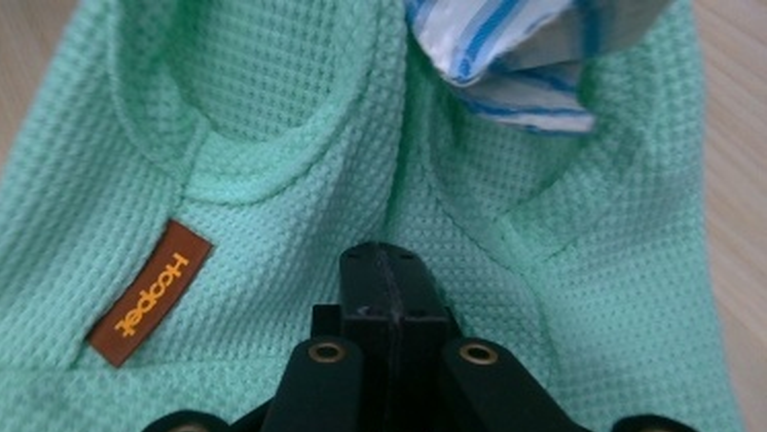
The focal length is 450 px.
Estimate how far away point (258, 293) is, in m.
0.094
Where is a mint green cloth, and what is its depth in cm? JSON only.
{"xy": [262, 122], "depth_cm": 11.4}
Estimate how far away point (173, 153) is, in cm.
11.5
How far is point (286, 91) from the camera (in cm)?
10.9
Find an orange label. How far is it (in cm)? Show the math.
Position in the image: (124, 328)
Edges: (105, 356), (194, 233)
Size in the image = √((194 - 105)² + (356 - 233)²) = 152 px
Physical size ≈ 3.2 cm
Distance = focal length × physical size / size in the image = 450 × 3.2 / 152 = 9.5 cm
